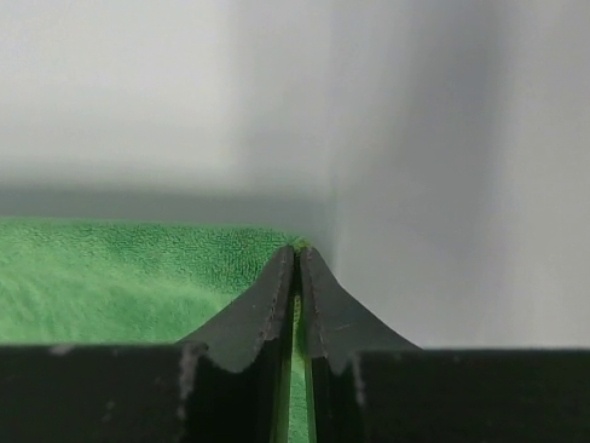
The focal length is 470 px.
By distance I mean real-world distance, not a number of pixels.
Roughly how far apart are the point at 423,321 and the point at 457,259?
2.4 cm

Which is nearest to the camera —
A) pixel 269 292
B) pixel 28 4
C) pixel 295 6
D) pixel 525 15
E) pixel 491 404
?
pixel 491 404

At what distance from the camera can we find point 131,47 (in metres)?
0.191

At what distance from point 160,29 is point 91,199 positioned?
0.081 m

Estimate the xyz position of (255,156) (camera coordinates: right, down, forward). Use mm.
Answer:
(-14, -24, 175)

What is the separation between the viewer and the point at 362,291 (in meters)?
0.166

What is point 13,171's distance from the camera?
0.768 ft

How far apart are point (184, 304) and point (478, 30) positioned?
14.9 cm

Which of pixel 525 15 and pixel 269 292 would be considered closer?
pixel 269 292

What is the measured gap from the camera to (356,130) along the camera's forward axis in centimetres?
15.8

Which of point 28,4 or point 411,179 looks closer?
point 411,179

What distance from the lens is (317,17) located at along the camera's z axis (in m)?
0.157

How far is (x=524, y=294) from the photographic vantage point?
0.144 m

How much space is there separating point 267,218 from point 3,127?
152 mm

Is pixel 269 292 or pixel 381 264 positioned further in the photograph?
pixel 381 264

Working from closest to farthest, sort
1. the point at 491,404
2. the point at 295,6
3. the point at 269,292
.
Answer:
the point at 491,404 → the point at 269,292 → the point at 295,6

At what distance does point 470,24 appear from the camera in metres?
0.138

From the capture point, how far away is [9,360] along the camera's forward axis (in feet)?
0.136

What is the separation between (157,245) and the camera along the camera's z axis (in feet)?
0.676

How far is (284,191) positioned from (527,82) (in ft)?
0.279

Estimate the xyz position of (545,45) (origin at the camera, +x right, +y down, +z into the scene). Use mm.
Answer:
(70, -49, 131)

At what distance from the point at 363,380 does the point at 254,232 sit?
0.134 m

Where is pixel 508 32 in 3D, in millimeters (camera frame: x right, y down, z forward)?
(61, -54, 134)
